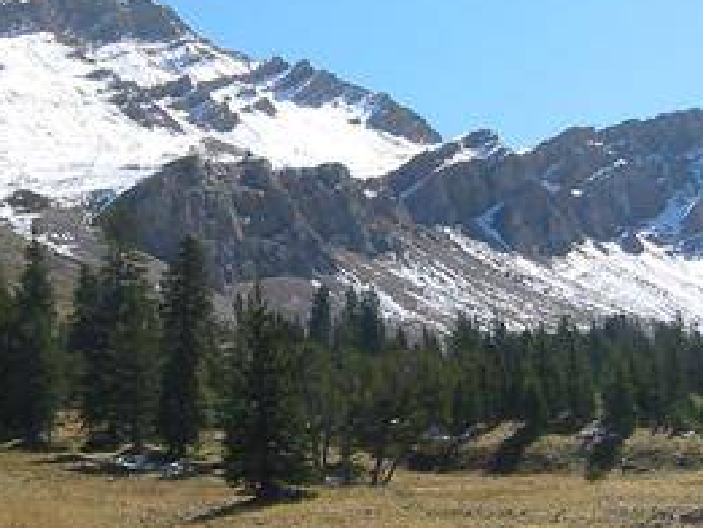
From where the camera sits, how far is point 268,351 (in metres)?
70.7

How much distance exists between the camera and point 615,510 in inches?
2365

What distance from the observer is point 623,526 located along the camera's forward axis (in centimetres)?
5052

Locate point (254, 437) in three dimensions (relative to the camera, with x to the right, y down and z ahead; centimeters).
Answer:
(-571, 1014, 6913)

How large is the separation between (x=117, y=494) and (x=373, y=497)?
15.3 meters

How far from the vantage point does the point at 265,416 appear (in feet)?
228

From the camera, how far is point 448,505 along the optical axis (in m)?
65.0

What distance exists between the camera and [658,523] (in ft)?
168

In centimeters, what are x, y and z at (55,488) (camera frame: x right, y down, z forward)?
(-1784, 1355, 7017)

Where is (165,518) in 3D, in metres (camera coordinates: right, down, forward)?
(-9.31, 12.73, 58.77)

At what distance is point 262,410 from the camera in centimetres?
7005

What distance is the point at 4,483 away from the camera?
2736 inches

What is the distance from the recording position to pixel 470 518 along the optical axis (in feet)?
186
